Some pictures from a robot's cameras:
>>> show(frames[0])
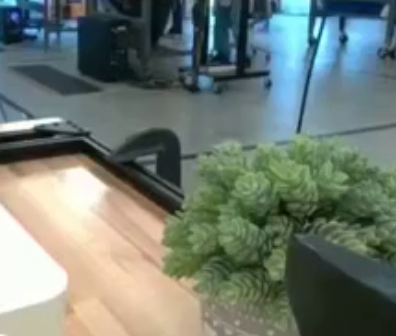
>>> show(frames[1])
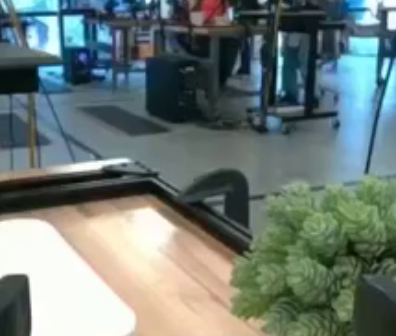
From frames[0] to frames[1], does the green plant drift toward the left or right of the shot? right
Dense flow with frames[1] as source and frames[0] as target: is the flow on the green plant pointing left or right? left
